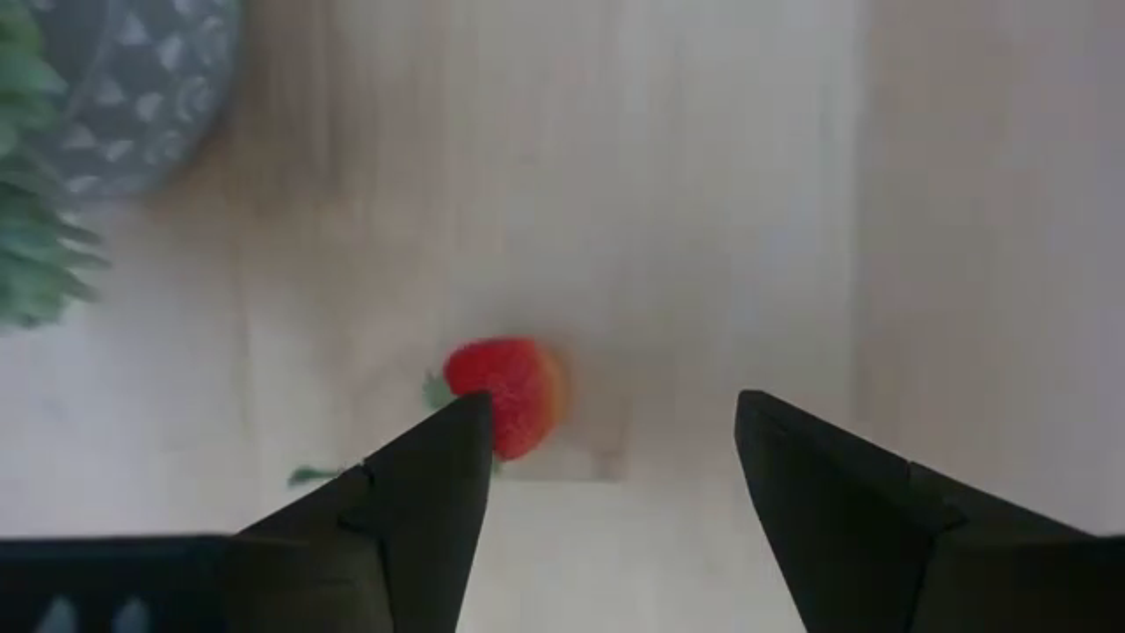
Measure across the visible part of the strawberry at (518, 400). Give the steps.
Real size ≈ 2.6 cm
Endpoints: (457, 350), (552, 428)
Apparent size = √((552 − 457)² + (428 − 350)²) = 123 px
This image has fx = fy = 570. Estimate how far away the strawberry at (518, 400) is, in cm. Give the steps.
Depth = focal length × real size / apparent size = 570 × 2.6 / 123 = 12.0 cm
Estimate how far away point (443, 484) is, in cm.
7.7
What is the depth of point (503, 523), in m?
0.132
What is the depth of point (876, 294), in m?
0.113
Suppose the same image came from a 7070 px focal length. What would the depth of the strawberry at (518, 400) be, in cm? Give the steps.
Depth = focal length × real size / apparent size = 7070 × 2.6 / 123 = 149.4 cm
